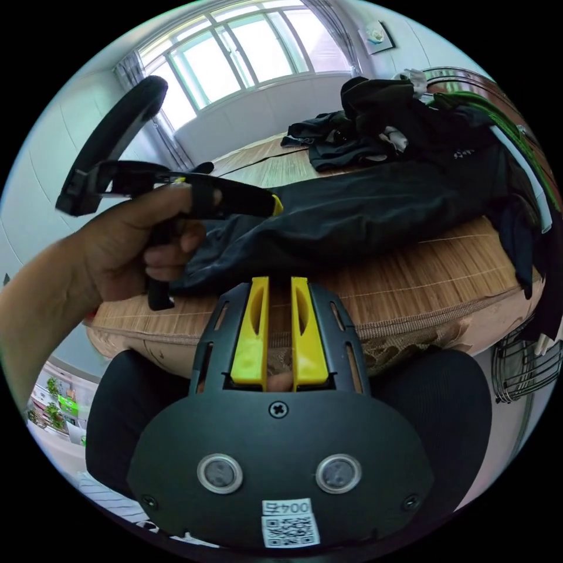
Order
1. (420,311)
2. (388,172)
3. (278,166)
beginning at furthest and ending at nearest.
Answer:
1. (278,166)
2. (388,172)
3. (420,311)

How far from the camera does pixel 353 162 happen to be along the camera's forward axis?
43.4 centimetres

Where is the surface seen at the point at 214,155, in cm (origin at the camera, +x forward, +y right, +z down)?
(202.3, -104.7, -210.1)

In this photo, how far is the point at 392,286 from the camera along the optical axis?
0.20 m

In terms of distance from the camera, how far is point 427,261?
0.20 metres

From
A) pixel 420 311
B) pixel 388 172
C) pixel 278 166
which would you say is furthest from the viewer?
pixel 278 166

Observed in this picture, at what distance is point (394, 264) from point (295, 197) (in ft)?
0.82

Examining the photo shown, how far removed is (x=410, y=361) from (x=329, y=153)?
710 mm

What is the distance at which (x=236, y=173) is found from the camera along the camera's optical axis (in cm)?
75.4

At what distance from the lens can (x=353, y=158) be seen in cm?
42.1

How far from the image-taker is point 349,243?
207mm

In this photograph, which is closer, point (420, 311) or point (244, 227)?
point (420, 311)

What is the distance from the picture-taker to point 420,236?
205mm

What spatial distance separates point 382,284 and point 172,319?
39.2 cm

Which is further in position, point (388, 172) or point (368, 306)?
point (388, 172)

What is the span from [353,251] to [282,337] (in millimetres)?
153

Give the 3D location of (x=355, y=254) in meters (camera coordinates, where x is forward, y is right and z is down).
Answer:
(0.216, 0.106, -0.046)

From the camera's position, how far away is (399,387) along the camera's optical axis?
6.37 inches

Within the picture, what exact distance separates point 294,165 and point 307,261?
23.42 inches

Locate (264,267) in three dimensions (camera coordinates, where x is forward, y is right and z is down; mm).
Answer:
(221, -21, -27)

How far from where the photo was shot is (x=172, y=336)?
276 mm

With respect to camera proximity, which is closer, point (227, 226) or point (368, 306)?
point (368, 306)

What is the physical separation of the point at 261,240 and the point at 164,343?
0.29 m
